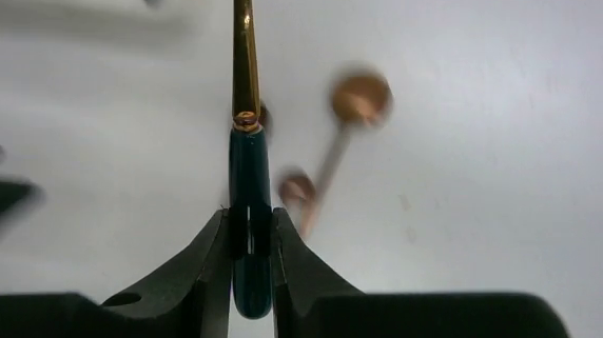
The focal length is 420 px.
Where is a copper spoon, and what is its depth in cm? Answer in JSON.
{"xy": [363, 97], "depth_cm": 35.7}
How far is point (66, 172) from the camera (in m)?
0.41
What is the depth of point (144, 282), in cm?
8.3
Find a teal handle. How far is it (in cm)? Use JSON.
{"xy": [250, 214], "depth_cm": 13.2}
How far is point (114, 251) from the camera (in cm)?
40.9
